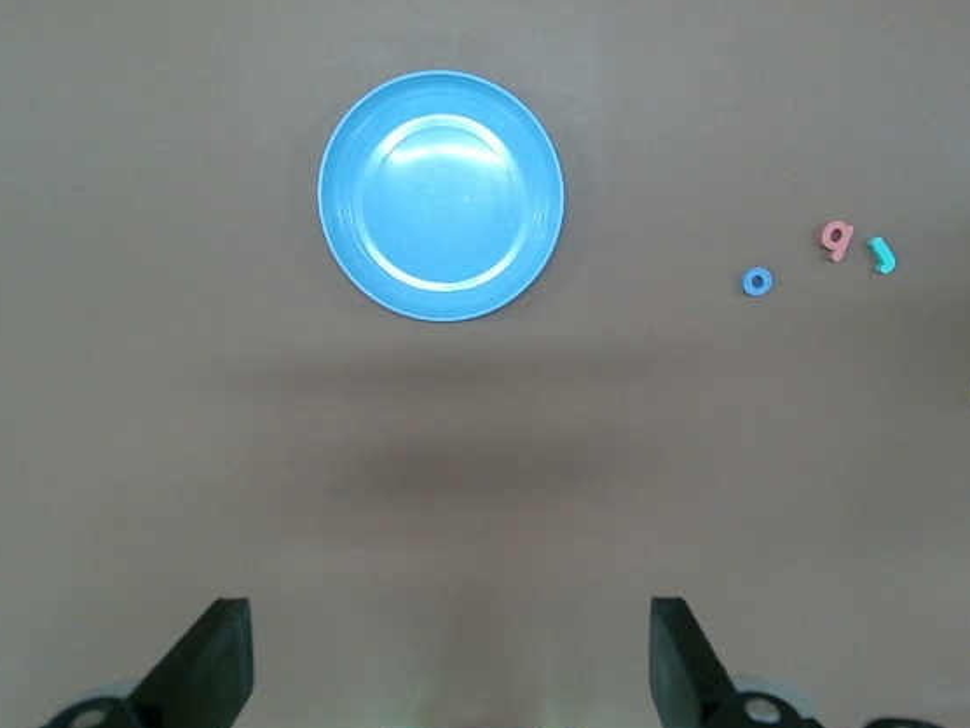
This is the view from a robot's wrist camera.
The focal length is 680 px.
Query: How far must the end effector travel sideways and vertically to aim directly at the blue plate at (442, 182)? Give it in inches.
Result: Shift 1.4 inches left and 6.7 inches up.
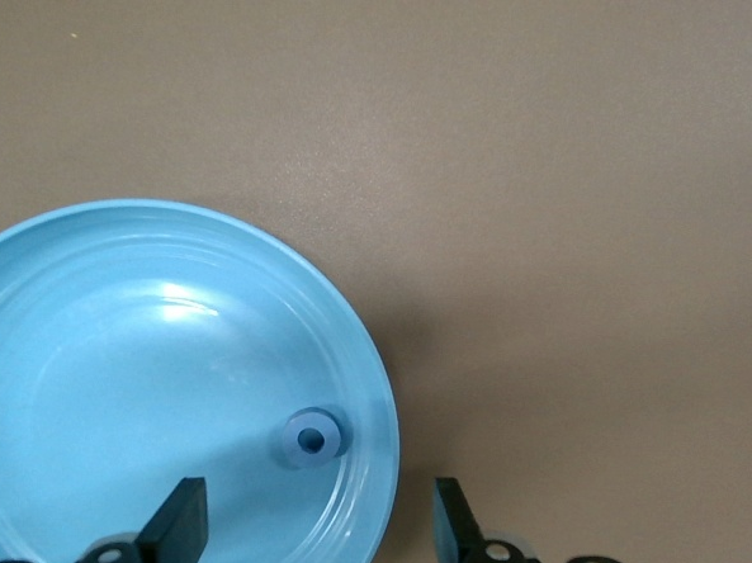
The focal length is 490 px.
Query: How far must the end effector travel sideways and vertically to aim directly at the blue plate at (136, 345)? Give it in inches.
Result: Shift 3.1 inches left and 1.7 inches up.
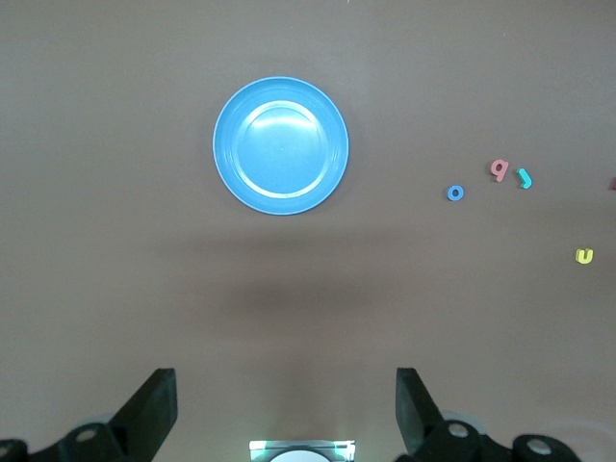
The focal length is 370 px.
Query: How far must the end effector travel sideways and vertically to aim directly at the blue plate at (281, 139)? Give it in inches.
Result: Shift 1.4 inches left and 6.7 inches up.
